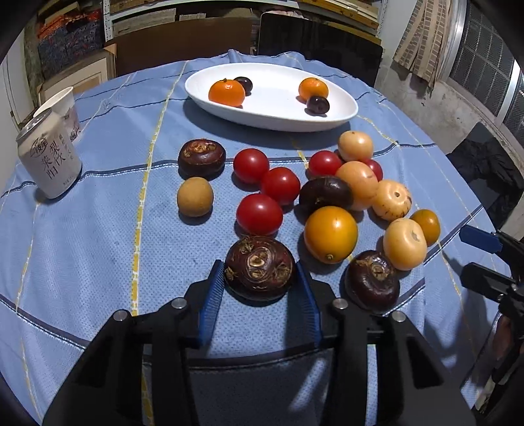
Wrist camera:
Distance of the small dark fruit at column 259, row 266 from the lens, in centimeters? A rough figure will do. 11 centimeters
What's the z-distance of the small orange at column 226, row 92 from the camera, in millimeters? 208 millimeters
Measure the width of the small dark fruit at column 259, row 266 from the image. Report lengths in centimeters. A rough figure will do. 4 centimeters
